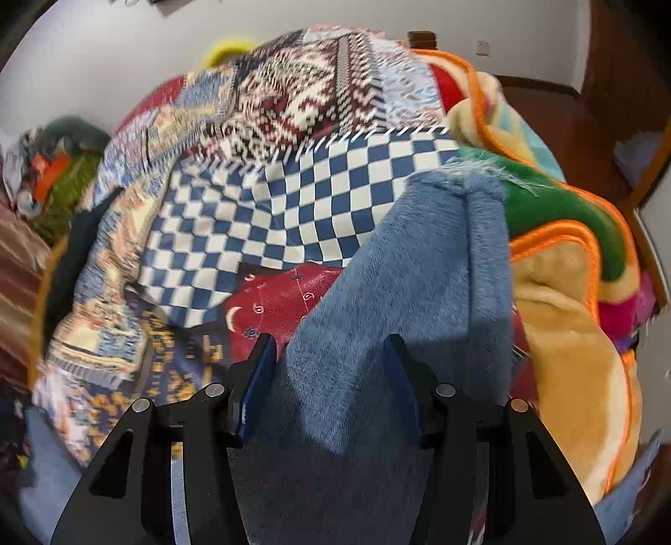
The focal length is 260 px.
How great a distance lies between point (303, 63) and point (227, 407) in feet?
0.983

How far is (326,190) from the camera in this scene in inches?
6.89

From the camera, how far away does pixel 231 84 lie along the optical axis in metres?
0.321

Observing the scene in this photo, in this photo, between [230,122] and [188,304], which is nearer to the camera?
[188,304]

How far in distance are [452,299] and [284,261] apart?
120 mm

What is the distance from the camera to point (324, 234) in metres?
0.176

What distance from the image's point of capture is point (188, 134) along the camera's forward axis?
11.82 inches

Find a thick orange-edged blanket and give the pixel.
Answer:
(558, 294)

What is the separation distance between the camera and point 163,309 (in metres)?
0.152

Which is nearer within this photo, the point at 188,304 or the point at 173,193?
the point at 188,304

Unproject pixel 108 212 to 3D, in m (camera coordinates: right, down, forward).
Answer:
(-0.252, -0.076, 0.212)

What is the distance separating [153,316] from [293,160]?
15.9cm

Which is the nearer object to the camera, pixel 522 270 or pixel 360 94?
pixel 522 270

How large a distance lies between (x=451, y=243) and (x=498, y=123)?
11.4cm

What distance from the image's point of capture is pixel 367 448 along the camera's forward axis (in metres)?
0.085

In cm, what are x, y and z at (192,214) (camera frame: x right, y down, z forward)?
(-10.9, -5.1, 18.5)

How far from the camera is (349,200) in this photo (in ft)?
0.536

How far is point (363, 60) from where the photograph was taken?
0.182m
